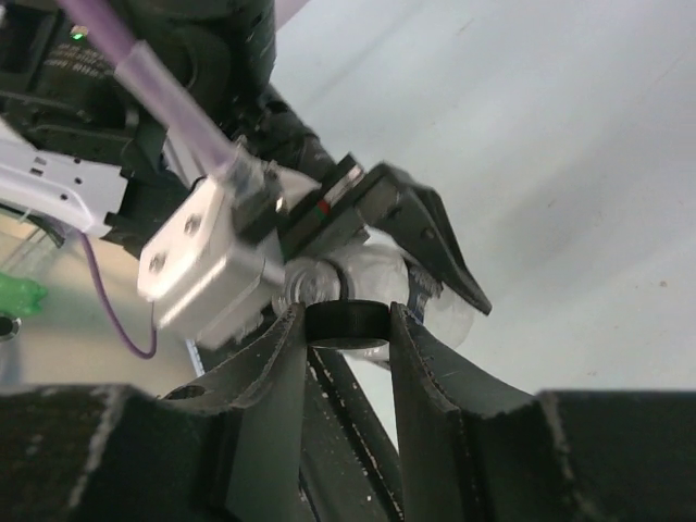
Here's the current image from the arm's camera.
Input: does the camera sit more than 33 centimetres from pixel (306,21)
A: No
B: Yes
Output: B: Yes
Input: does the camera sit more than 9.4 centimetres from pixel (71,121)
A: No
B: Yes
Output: B: Yes
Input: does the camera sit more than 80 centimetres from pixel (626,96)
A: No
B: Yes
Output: A: No
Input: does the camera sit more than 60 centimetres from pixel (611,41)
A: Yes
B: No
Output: B: No
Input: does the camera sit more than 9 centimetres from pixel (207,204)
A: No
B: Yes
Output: B: Yes
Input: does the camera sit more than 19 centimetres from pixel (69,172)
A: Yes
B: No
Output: A: Yes
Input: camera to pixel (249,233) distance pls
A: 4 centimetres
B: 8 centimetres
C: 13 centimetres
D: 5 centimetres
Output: C: 13 centimetres
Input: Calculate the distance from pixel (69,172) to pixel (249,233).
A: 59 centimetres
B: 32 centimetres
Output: B: 32 centimetres
